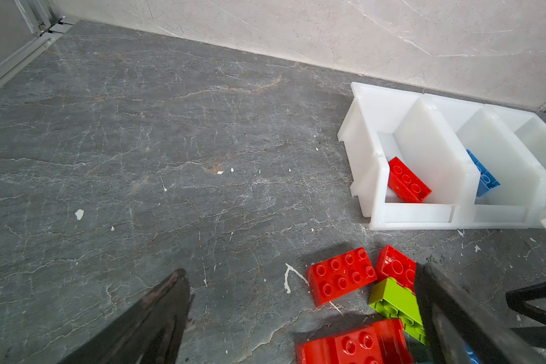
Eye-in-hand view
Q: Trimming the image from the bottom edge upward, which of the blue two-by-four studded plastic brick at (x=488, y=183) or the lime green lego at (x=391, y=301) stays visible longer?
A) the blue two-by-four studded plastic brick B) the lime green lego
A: A)
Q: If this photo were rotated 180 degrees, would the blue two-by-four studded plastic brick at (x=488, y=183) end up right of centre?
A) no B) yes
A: A)
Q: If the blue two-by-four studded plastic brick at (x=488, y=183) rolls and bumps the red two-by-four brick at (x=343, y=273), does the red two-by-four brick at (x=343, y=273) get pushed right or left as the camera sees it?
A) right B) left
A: B)
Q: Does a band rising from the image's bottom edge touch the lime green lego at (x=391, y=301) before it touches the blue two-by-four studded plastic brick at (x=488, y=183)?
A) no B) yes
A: B)
